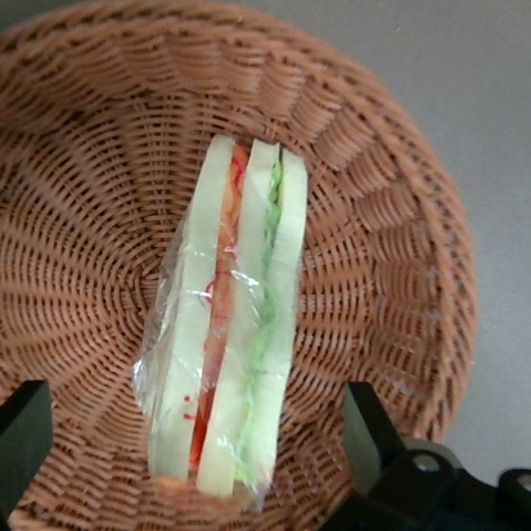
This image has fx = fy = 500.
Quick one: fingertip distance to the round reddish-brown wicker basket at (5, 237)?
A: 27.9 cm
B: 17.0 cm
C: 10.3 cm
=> B
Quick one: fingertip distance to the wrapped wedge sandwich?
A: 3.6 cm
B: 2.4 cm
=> A
